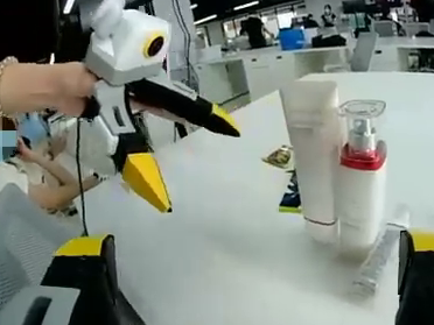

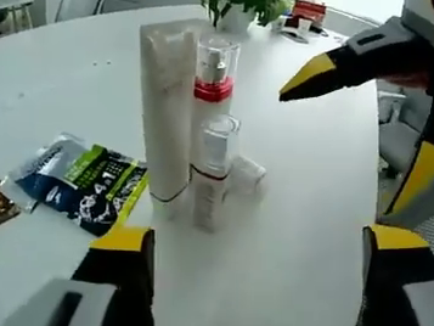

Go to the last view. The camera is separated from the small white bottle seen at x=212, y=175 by 20 cm.
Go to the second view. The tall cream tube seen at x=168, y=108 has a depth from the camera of 18 cm.
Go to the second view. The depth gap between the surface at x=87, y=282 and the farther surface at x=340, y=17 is 176 cm.
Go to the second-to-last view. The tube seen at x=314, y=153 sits 21 cm from the camera.
